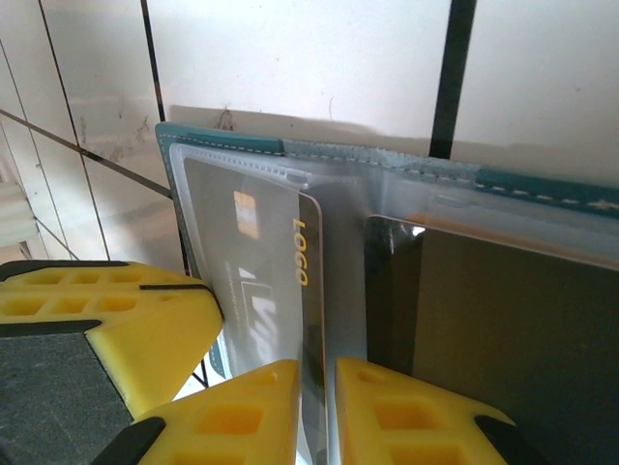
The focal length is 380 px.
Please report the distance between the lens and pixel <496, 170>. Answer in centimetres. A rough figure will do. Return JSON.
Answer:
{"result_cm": 6}
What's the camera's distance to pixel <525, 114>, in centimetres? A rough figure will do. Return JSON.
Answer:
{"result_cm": 5}
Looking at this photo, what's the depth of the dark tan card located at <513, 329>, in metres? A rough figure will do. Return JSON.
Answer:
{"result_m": 0.06}
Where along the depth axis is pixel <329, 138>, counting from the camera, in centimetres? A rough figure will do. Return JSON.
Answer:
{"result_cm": 8}
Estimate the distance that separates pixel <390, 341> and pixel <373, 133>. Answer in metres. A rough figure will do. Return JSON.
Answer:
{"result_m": 0.04}
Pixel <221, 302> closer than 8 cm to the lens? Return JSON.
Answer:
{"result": false}
